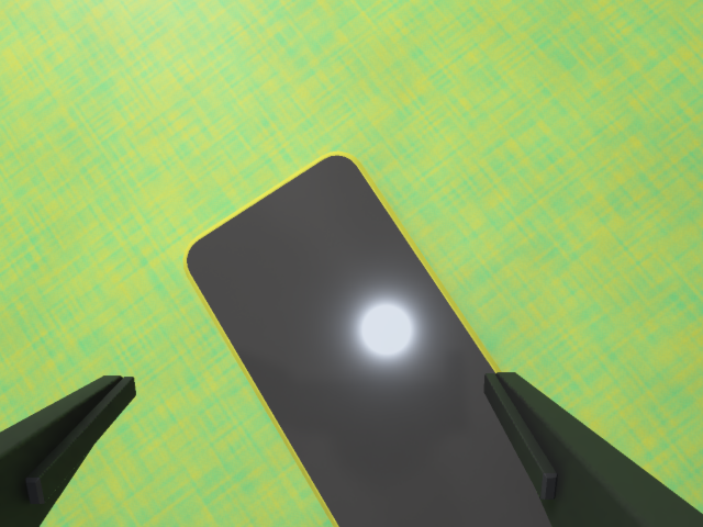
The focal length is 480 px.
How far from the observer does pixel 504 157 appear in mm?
164

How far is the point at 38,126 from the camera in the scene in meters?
0.178

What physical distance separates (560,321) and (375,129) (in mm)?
89

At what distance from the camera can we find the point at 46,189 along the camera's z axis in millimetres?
175

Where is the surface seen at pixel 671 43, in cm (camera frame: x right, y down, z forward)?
(10.9, -7.5, 16.4)

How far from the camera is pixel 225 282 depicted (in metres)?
0.157

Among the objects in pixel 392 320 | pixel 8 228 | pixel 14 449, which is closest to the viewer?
pixel 14 449

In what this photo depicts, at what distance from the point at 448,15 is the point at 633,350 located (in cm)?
12.9

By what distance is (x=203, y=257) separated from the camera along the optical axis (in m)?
0.159

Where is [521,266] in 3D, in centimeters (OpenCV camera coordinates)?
(5.6, 0.1, 15.9)

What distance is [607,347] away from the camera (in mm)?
154

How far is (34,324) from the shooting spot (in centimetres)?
16.9

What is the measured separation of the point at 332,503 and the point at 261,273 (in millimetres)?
74

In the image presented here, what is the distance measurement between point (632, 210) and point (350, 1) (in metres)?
0.121

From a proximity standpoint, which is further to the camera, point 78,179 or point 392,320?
point 78,179

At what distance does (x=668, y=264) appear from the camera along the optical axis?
6.13 inches

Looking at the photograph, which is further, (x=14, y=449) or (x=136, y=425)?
(x=136, y=425)
